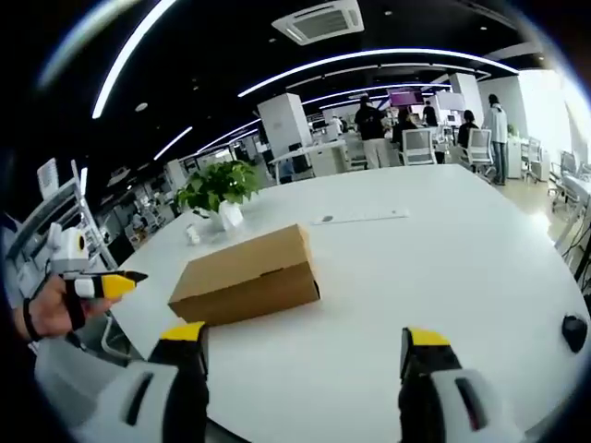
<question>distance from camera to point <142, 185>? In meters, please.</question>
<answer>About 4.5 m</answer>
<question>Which is further off, point <383, 157> or point <335, 129>?</question>
<answer>Point <335, 129></answer>
<question>In terms of distance to the camera, which is greater: point <459, 147> or point <200, 290>?</question>
<answer>Point <459, 147></answer>
<question>Point <259, 121> farther than point <433, 266> by? In meters, please.</question>
<answer>About 4.9 m</answer>
<question>distance point <459, 147> and point <259, 121>
In meters, please.</question>
<answer>About 5.5 m</answer>
<question>How much distance lies between point <335, 129> and point <383, 157>, point to point? In meters, please.</question>
<answer>About 3.1 m</answer>
